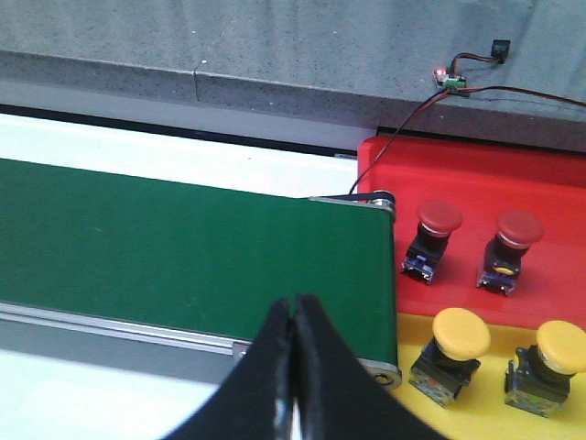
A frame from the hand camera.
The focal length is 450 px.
The Euclidean distance from the surface at (x=434, y=392) to the surface at (x=101, y=106) measures 50.7cm.
Comparing the surface at (x=109, y=259) and the surface at (x=574, y=366), the more distant object is the surface at (x=109, y=259).
The distance of the surface at (x=296, y=261) from the surface at (x=172, y=225) is about 10.9cm.
